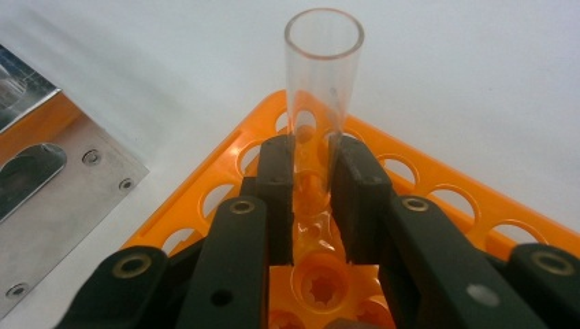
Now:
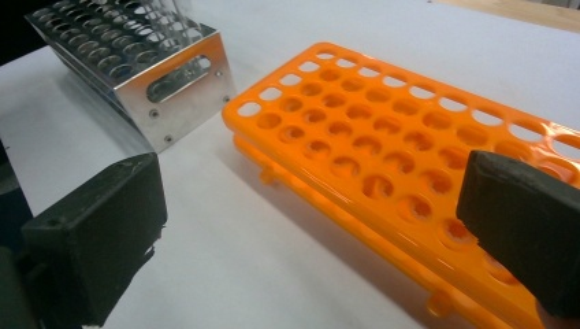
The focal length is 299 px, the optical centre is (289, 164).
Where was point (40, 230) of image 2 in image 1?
on the gripper
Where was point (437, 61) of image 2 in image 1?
[478, 80]
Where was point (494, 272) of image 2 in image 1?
out of view
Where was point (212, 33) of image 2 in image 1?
[45, 97]
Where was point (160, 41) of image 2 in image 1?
out of view
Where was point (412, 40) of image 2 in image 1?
[431, 35]
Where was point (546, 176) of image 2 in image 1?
on the gripper
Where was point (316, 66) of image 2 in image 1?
hidden
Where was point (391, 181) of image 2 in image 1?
out of view
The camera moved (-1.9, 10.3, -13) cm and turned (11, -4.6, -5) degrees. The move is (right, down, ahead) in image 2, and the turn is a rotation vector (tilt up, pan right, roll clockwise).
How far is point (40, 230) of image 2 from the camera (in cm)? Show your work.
In image 1: it moves with the camera, so can't triangulate
Depth by eye ~ 5.2 cm
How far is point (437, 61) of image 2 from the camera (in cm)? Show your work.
In image 1: (478, 80)
Lens distortion: small
With the camera's turn undone = (478, 80) rotated by (-11, 4.6, 5) degrees = (511, 154)
Shift in y = 154 - 61 = 93 px
Pixels from centre = 154 - 164 = -10 px
Depth = (focal length * move down - pixels from centre * move ahead) / shift = (299 * 10.3 - (-10) * (-13)) / 93 = (3079.7 - 130) / 93 = 2949.7 / 93 = 31.7 cm
